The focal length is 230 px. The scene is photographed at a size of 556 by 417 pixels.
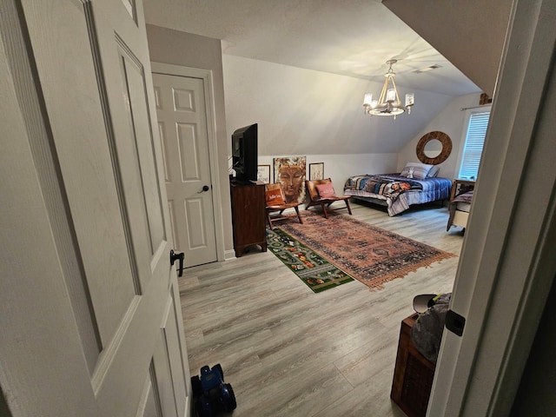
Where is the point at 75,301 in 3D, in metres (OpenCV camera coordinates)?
(-0.31, 0.14, 0.35)

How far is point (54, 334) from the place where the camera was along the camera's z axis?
27 cm

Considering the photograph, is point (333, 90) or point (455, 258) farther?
point (333, 90)

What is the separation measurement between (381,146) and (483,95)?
202cm

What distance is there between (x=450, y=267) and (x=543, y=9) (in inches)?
116

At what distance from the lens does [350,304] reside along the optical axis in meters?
2.12

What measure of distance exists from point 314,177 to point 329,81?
2.06 metres

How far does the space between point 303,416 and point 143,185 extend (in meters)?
1.43

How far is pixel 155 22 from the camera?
2.01m

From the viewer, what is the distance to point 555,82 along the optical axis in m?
0.42

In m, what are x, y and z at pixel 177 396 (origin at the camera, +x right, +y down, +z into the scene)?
(-0.41, 0.77, 0.95)

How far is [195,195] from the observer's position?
2596 millimetres

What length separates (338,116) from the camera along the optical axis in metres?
4.28

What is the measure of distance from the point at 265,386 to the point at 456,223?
3.21 metres

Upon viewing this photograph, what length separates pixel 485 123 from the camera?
484 centimetres

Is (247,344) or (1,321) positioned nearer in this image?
(1,321)

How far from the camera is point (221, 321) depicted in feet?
6.38

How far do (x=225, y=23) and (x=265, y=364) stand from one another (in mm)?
2752

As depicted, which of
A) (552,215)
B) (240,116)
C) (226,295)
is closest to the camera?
(552,215)

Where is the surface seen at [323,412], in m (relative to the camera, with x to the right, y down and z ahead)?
(0.25, 1.12, 1.28)

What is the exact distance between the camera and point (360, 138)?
5.13 m

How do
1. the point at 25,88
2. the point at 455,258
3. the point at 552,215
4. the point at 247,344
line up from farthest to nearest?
the point at 455,258, the point at 247,344, the point at 552,215, the point at 25,88

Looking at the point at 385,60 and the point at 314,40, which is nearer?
the point at 314,40
